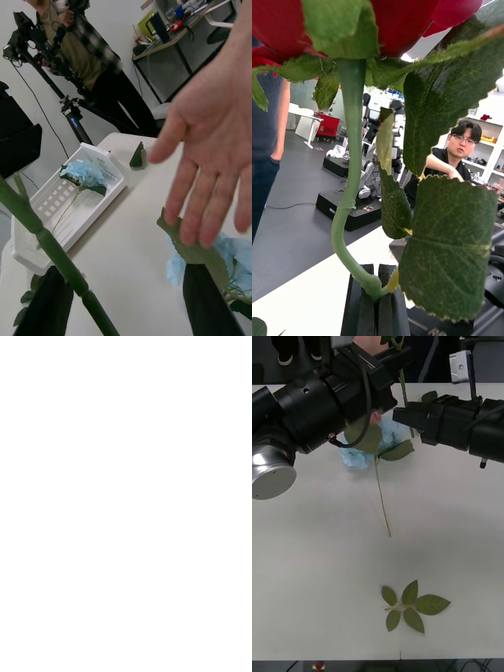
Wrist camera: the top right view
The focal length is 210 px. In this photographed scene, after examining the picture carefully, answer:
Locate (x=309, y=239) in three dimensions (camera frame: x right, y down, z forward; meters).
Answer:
(-0.617, 0.656, 1.877)

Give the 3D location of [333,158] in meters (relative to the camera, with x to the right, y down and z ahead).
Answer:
(-0.870, -0.197, 4.104)

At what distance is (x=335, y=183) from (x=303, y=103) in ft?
9.952

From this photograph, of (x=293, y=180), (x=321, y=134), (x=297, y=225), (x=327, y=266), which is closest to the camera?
(x=327, y=266)

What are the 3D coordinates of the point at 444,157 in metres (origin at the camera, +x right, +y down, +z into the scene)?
(0.468, -0.072, 1.427)

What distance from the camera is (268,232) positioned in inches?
71.34

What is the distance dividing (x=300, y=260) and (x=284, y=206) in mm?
839

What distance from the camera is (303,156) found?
169.31 inches

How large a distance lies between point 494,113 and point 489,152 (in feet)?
2.981

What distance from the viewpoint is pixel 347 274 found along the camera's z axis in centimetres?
59.5

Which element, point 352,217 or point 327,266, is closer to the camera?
point 327,266

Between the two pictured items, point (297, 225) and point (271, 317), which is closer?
point (271, 317)

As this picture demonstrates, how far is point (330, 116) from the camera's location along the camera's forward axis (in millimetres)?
5508

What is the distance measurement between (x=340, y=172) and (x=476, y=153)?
3273 millimetres

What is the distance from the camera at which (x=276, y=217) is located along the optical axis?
2039 mm

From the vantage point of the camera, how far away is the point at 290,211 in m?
2.226

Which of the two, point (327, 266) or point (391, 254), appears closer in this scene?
point (327, 266)

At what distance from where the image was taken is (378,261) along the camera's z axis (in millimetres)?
690

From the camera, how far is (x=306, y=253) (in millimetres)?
1697

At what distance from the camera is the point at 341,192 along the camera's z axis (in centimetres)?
263.0

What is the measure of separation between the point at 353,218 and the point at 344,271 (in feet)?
5.075

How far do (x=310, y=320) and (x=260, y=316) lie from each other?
0.100m

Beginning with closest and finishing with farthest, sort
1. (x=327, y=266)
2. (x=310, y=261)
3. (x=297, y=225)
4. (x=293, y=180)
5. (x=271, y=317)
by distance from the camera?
1. (x=271, y=317)
2. (x=327, y=266)
3. (x=310, y=261)
4. (x=297, y=225)
5. (x=293, y=180)
